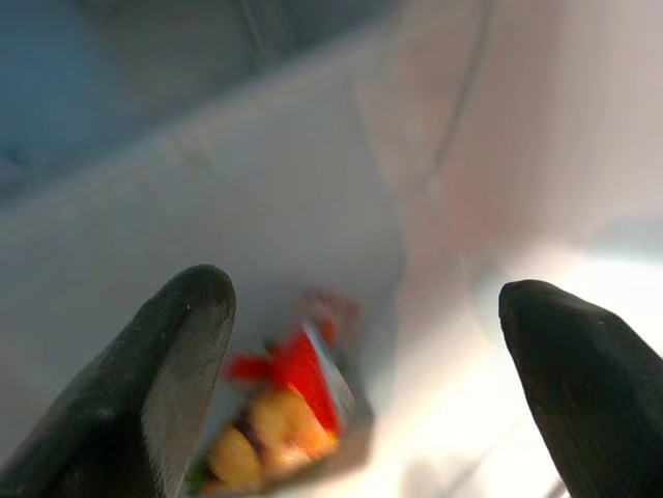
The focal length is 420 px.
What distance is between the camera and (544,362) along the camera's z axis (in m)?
0.08

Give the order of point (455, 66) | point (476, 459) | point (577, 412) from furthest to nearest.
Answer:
point (455, 66) > point (476, 459) > point (577, 412)

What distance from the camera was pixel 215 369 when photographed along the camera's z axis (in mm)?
89

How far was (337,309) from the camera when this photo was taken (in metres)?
0.32

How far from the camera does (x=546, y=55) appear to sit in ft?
0.76

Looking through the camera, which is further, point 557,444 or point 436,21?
point 436,21

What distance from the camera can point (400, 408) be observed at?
0.26 m

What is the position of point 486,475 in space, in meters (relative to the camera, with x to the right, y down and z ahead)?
(0.074, 0.112, 0.206)

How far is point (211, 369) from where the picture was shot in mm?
86

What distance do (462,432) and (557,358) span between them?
17.4 cm

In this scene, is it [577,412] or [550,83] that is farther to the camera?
[550,83]

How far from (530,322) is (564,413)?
0.02 metres

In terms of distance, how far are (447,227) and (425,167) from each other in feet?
0.18

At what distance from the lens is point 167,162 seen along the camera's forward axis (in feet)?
0.86

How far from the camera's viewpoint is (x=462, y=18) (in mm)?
253

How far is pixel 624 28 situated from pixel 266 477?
0.932ft

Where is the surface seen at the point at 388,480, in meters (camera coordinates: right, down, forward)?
(0.029, 0.123, 0.223)

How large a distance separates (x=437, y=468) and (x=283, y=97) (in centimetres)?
24.5

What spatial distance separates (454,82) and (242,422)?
0.850ft

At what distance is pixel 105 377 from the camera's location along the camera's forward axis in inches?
2.36

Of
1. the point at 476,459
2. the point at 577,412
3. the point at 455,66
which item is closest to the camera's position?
the point at 577,412

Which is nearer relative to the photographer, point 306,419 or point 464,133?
point 306,419

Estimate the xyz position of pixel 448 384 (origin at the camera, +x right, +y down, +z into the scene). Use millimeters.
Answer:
(69, 83, 256)
